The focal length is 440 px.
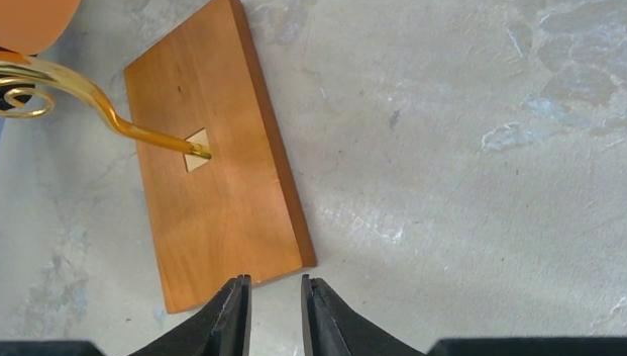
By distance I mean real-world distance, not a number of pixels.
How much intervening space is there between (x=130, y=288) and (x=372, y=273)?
0.711ft

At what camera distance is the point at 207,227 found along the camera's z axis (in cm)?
30.1

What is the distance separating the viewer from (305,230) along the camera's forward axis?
281 millimetres

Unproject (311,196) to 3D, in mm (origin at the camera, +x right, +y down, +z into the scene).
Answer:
(-2, 12, 289)

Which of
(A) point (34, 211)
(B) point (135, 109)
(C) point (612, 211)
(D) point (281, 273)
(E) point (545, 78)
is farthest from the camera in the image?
(A) point (34, 211)

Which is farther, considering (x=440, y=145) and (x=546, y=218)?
(x=440, y=145)

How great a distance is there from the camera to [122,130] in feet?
0.824

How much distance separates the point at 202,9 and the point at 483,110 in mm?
217

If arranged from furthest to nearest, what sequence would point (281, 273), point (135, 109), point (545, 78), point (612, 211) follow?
1. point (135, 109)
2. point (281, 273)
3. point (545, 78)
4. point (612, 211)

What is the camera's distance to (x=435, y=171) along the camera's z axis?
0.831ft

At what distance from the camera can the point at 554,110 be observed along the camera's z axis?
0.755 ft

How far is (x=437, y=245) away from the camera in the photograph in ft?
0.809

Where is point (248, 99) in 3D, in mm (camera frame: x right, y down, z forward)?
(-45, -53, 300)

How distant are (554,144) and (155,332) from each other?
30.5 cm

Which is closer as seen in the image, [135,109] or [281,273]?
[281,273]

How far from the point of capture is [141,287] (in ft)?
1.157

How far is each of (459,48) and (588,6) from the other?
62 mm

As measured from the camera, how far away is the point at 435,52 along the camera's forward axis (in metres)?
0.264

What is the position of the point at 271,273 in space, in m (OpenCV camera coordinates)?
(-0.027, 0.060, 0.272)

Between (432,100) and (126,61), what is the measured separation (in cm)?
29.1

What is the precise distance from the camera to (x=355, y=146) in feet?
0.916

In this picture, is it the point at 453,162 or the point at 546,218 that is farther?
the point at 453,162

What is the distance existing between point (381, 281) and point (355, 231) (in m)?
0.034
